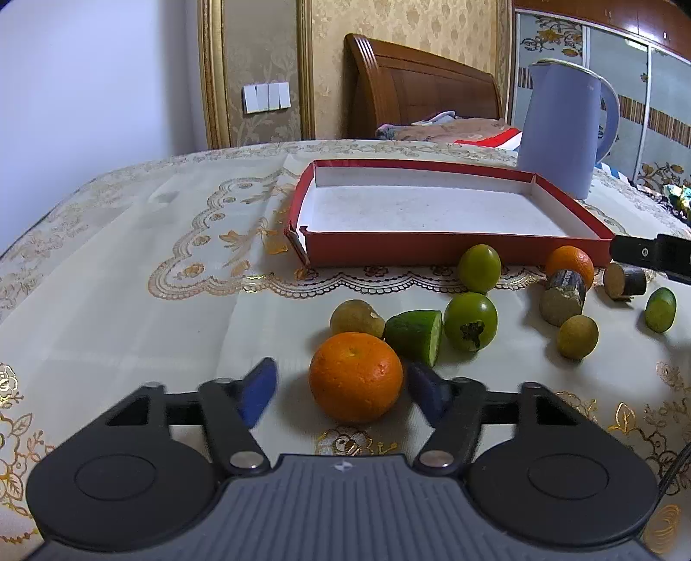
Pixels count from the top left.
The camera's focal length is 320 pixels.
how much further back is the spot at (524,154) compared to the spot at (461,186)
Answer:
0.075 metres, approximately.
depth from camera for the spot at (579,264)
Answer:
Approximately 0.195 metres.
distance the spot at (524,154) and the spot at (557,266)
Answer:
Roughly 0.371 metres in a straight line.
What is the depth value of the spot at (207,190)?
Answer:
About 0.401 metres.
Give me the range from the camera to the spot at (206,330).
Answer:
The camera is 0.193 metres from the spot at (206,330).
